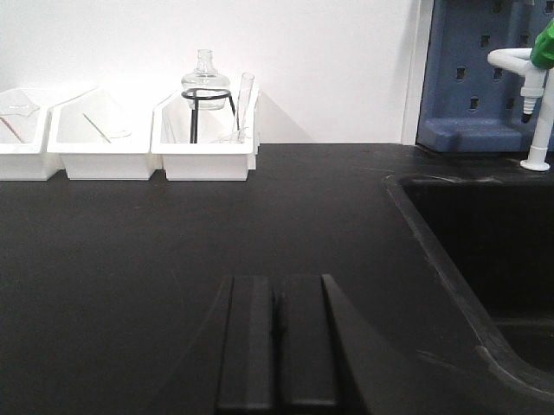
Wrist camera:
Seen from the camera, the black sink @ (484, 241) lies at a depth of twenty-eight inches.
Seen from the camera, point (9, 355) lies at a depth of thirteen inches.
Seen from the camera, point (298, 222) lies at a depth of twenty-one inches.
